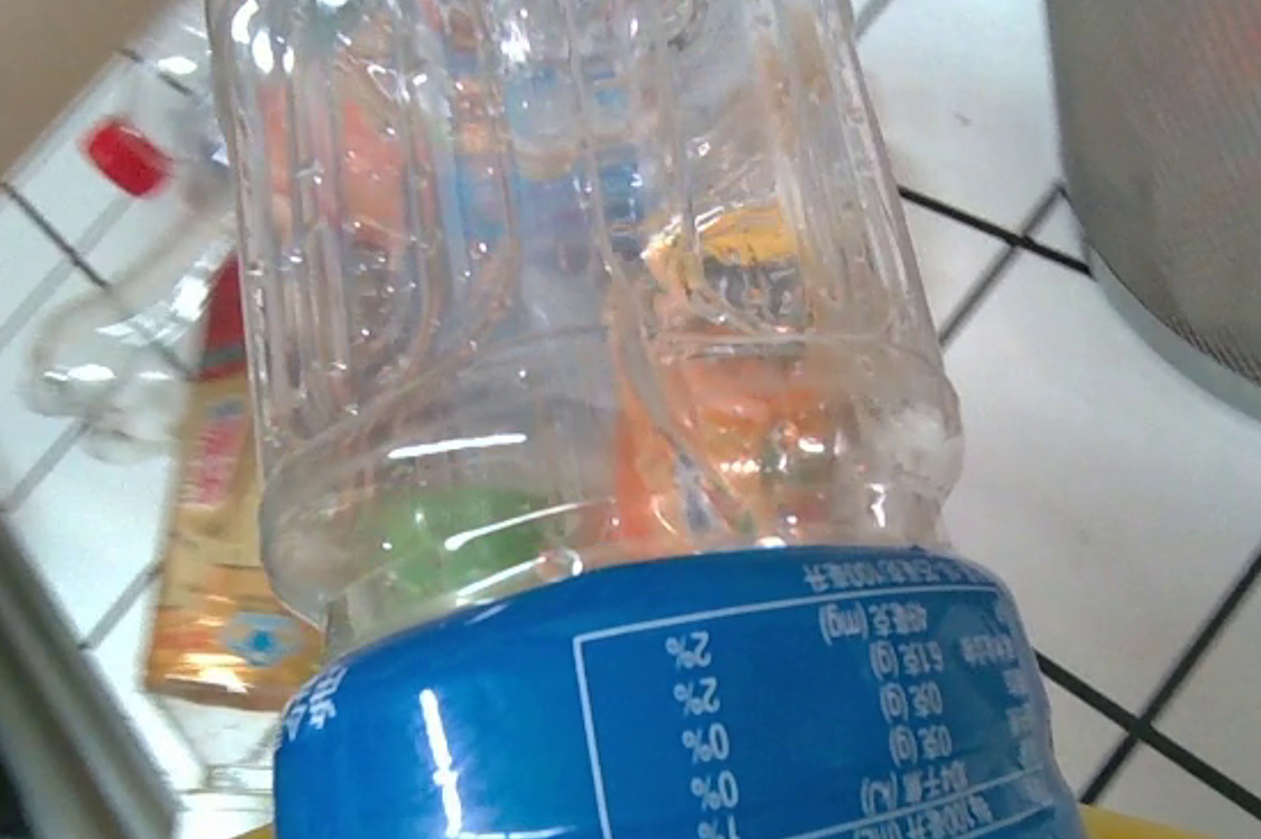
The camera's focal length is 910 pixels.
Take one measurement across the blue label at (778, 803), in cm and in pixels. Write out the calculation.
Actual span ≈ 5.6 cm
Endpoints: (278, 803), (1074, 803)
Span in pixels = 1074 − 278 = 796 px
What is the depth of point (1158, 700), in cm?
20.7
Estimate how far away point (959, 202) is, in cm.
27.4
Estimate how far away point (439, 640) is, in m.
0.057
